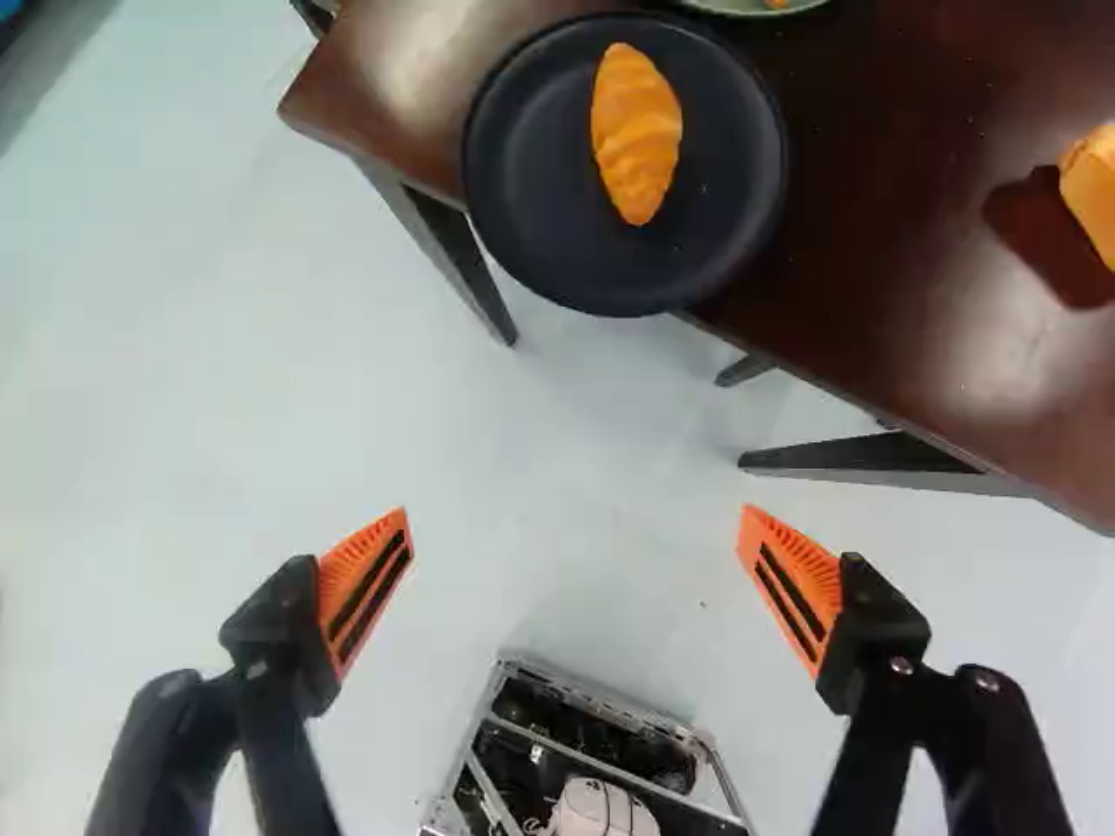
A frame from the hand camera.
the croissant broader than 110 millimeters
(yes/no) no
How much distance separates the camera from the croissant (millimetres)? 290
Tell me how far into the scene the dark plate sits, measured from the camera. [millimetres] 334
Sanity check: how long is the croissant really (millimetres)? 133
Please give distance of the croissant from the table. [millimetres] 185
